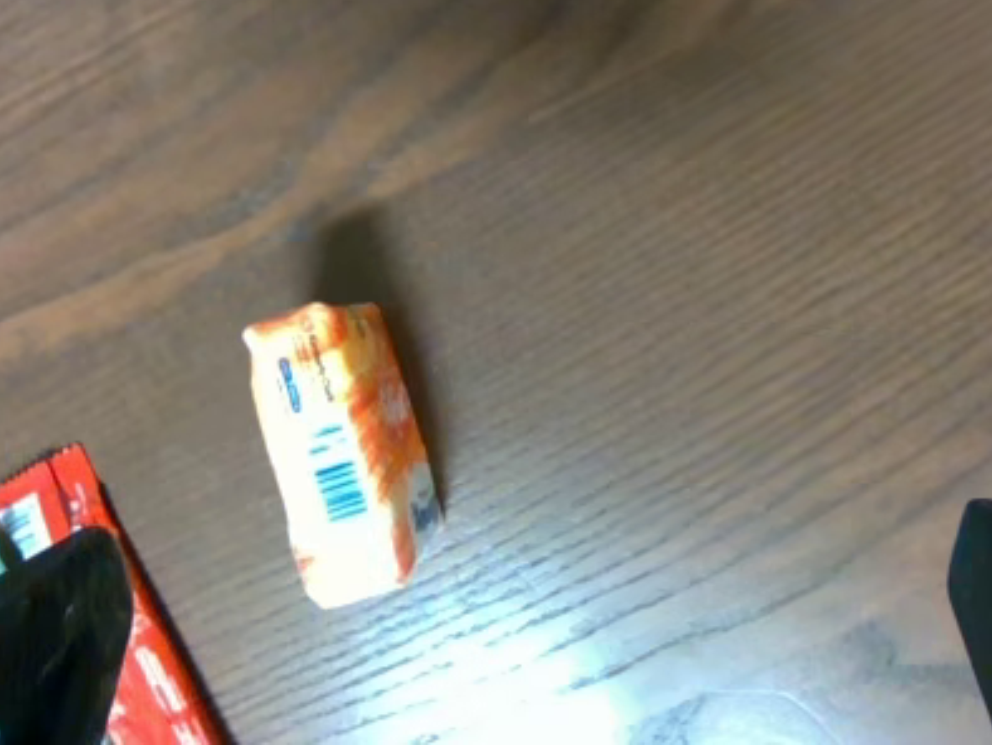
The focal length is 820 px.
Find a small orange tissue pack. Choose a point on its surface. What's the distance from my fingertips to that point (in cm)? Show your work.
Where the fingertips would meet: at (519, 588), depth: about 9.5 cm
Small orange tissue pack: at (346, 451), depth: about 20.4 cm
Forward = object depth - fingertip depth = 20.4 - 9.5 = 10.9 cm
Right of the fingertips: about -4.3 cm
Down from the fingertips: about 0.6 cm
Distance = sqrt(forward^2 + right^2 + down^2) = sqrt(10.9^2 + (-4.3)^2 + 0.6^2) = 11.7 cm
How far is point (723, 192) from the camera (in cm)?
24.9
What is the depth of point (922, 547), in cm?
24.2
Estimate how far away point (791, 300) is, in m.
0.247
